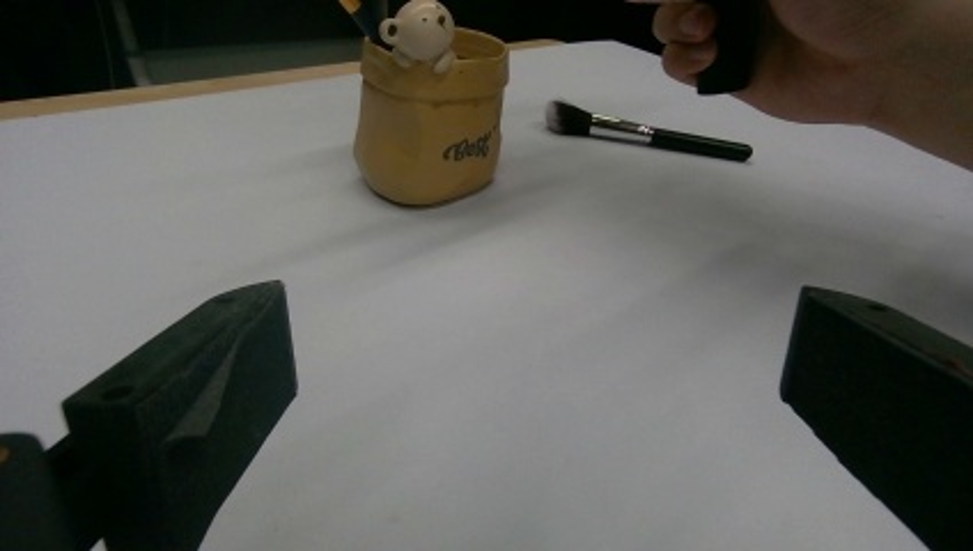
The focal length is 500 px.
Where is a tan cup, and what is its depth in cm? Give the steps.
Position in the image: (427, 138)
Opposite edges: (361, 110), (499, 122)
Size in pixels = sqrt((499 - 361)**2 + (122 - 110)**2) = 139 px
True size ~ 7.3 cm
Depth = focal length * true size / size in pixels = 500 * 7.3 / 139 = 26.3 cm
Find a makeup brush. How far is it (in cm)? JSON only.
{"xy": [572, 120], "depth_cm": 36.7}
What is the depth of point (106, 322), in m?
0.189
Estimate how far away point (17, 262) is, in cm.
21.1
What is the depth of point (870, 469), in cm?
7.0
